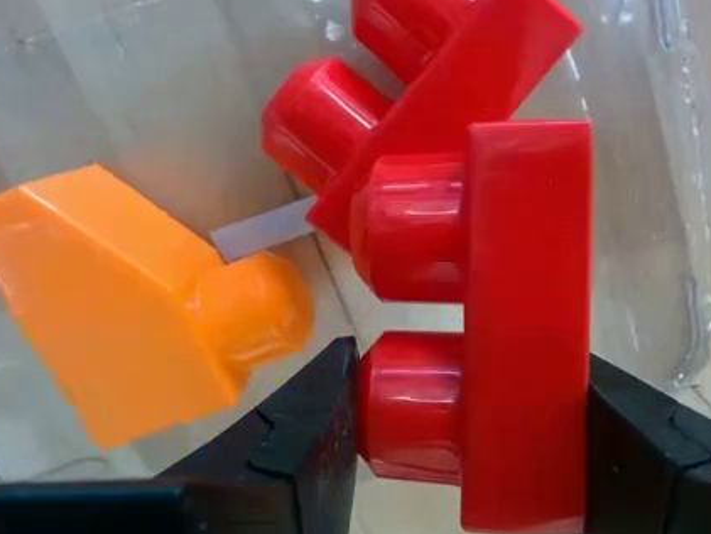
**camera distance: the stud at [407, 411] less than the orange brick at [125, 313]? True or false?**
true

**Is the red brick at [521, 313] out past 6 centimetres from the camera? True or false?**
true

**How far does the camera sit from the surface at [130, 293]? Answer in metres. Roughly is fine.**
About 0.13 metres from the camera.

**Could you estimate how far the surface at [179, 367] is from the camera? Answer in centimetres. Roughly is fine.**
Around 13 centimetres.

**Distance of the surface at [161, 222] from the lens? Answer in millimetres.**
Roughly 144 millimetres from the viewpoint.

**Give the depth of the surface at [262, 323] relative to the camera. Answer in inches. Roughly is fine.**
Somewhere near 5 inches.

